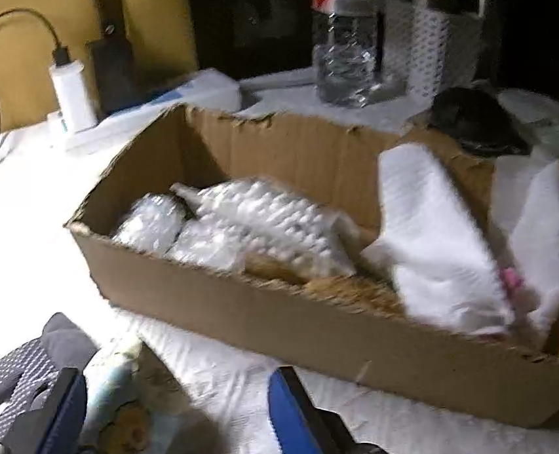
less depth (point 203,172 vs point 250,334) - point 250,334
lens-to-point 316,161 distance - 25.1 cm
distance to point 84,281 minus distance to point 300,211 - 3.8 cm
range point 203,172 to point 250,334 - 13.4 cm
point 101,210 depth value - 18.9 cm
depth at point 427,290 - 17.3 cm
